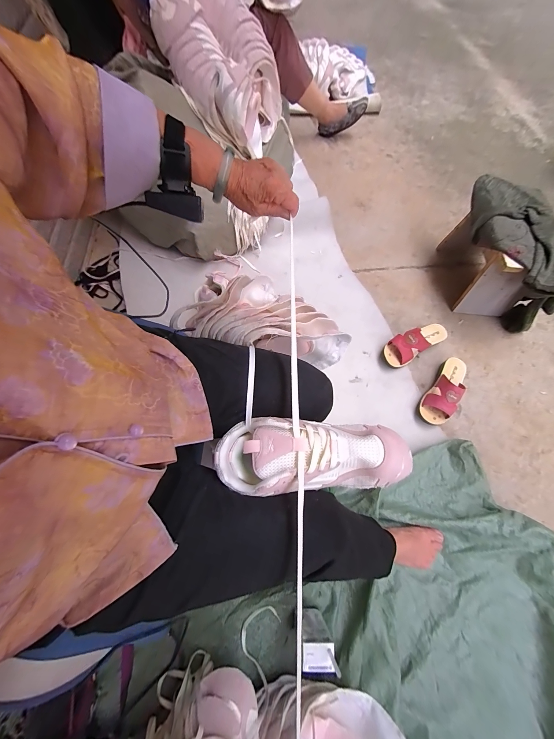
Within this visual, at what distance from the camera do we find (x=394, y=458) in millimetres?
336

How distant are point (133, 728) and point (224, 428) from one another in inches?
24.76

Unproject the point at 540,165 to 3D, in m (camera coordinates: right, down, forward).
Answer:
(1.225, -0.951, 1.215)

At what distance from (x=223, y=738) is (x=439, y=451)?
26.74 inches

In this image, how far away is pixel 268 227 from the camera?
3.076 feet

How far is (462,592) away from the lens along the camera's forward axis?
58.1cm

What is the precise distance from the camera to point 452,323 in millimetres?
865

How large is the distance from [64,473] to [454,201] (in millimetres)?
1521

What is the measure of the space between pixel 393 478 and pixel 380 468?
0.03m

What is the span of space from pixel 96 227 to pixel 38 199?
88.2cm

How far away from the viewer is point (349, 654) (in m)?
0.50

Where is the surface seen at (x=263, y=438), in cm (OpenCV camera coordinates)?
(-1.7, 9.1, 34.0)

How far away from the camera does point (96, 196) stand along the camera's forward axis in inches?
12.44

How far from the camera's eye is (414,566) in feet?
1.97

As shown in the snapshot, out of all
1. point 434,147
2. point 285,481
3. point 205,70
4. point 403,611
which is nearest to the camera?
point 285,481

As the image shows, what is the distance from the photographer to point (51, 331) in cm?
18.3

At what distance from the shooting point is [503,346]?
2.748ft

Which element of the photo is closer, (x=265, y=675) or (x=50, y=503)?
(x=50, y=503)

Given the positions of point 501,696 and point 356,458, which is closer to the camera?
point 356,458

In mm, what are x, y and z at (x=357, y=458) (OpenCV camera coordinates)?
(103, 113, 334)

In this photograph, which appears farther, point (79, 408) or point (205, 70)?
point (205, 70)

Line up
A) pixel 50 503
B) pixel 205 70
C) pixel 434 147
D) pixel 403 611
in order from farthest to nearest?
pixel 434 147, pixel 205 70, pixel 403 611, pixel 50 503

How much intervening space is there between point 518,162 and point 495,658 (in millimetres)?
1846
